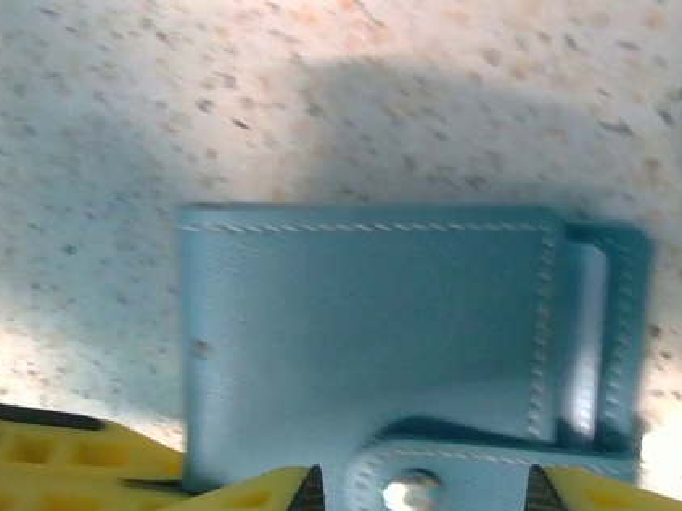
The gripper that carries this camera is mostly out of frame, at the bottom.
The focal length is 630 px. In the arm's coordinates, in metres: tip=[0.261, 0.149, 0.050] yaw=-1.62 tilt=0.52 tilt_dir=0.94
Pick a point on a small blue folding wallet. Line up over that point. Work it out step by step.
Small blue folding wallet: at (425, 352)
Going straight down, the gripper lands at: (471, 443)
Gap right in the picture ≈ -0.008 m
Gap up in the picture ≈ 0.017 m
Picture right, in the arm's axes = (cos(yaw), sin(yaw)) = (cos(-1.62), sin(-1.62)) = (-0.049, -0.999)
Picture up, in the arm's axes = (-sin(yaw), cos(yaw)) = (0.999, -0.049)
Move = gap right × picture right + gap up × picture up = -0.008 × (-0.049, -0.999) + 0.017 × (0.999, -0.049) = (0.017, 0.007) m
Target = tip + move = (0.261, 0.149) + (0.017, 0.007) = (0.278, 0.156) m
Length of the move = √(0.017² + 0.007²) = 0.018 m
Lined up already (within 0.02 m)? 0.018 < 0.02, so yes
